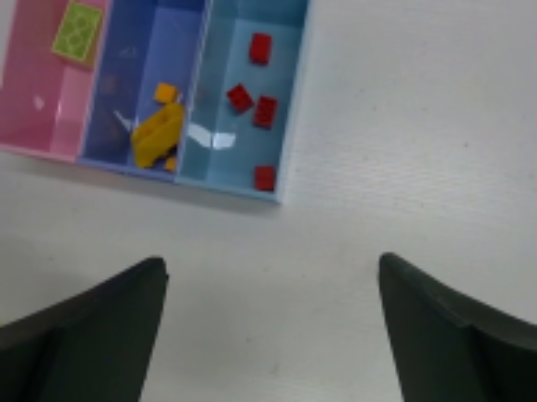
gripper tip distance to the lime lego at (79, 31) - 319 mm
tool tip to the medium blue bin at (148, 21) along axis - 278 mm
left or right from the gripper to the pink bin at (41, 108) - left
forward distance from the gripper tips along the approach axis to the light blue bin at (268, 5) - 271 mm
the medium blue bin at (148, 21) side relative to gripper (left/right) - left
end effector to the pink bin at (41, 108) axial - 213 mm
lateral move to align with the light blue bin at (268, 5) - left: 8 mm
